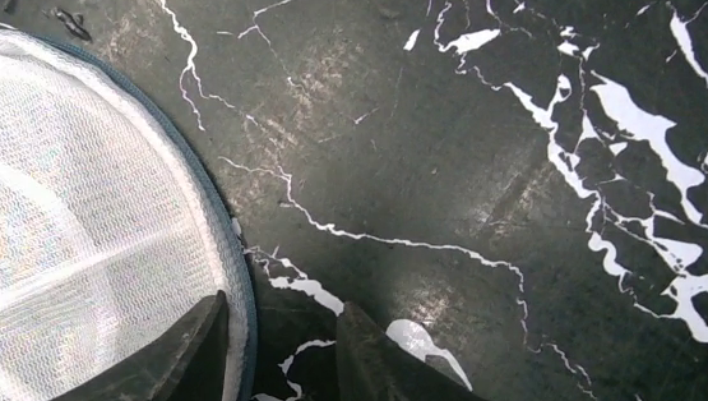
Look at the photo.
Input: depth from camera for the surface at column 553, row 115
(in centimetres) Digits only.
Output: 15.6
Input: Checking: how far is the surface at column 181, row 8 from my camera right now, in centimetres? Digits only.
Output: 15.1
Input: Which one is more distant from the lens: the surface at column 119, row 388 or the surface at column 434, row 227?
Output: surface at column 434, row 227
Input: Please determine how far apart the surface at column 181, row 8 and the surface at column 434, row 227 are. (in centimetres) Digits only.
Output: 9.2
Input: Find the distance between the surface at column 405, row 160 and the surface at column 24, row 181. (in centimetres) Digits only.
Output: 10.4
